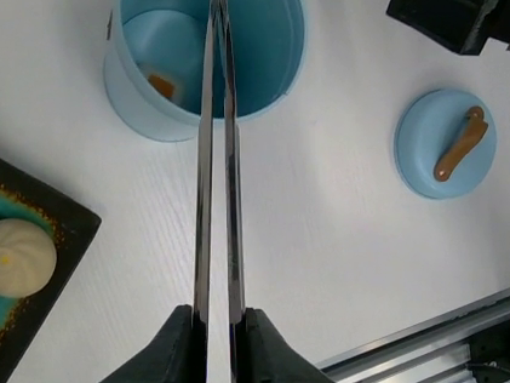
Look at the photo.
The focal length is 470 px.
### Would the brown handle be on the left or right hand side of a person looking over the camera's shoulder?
right

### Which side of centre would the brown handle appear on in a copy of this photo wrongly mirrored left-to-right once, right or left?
left

